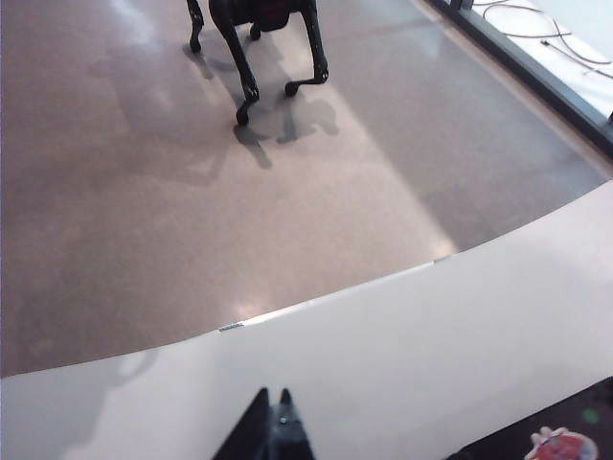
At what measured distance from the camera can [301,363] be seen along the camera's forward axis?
0.367m

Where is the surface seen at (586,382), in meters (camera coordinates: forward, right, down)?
(0.363, 0.227, 0.126)

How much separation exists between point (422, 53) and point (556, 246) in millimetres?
1614

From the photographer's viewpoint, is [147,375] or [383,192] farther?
[383,192]

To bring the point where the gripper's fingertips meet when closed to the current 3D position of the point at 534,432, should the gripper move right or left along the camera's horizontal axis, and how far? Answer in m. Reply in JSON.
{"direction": "right", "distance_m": 0.170}

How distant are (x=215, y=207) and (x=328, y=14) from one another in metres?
1.187

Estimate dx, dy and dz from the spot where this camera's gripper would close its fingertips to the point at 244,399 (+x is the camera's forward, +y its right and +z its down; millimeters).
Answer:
(255, -47, 97)

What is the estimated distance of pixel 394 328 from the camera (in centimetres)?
38.8

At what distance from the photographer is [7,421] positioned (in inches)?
13.12

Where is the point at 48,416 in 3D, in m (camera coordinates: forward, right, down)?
(0.337, -0.206, 0.143)

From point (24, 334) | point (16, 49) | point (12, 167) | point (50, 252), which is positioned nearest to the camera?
point (24, 334)

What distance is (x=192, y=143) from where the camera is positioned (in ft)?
4.915

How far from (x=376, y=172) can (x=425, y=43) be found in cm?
80.7

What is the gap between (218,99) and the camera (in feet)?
5.366

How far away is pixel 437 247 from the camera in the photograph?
1.270m

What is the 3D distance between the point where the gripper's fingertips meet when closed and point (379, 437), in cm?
27.6

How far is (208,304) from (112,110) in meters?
0.889

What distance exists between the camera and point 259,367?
364 mm

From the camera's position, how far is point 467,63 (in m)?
1.807

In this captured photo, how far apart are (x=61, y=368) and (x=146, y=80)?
1566 mm

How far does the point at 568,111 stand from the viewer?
1580 millimetres

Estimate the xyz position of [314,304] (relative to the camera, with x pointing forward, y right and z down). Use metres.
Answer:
(0.402, 0.000, 0.068)

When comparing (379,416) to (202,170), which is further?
(202,170)

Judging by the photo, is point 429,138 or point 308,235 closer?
point 308,235

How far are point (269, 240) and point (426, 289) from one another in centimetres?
89.6

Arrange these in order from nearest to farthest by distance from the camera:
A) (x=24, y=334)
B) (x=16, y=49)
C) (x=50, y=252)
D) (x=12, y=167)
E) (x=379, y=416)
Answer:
1. (x=379, y=416)
2. (x=24, y=334)
3. (x=50, y=252)
4. (x=12, y=167)
5. (x=16, y=49)

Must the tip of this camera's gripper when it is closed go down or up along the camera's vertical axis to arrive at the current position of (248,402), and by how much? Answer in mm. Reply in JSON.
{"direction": "down", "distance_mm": 99}
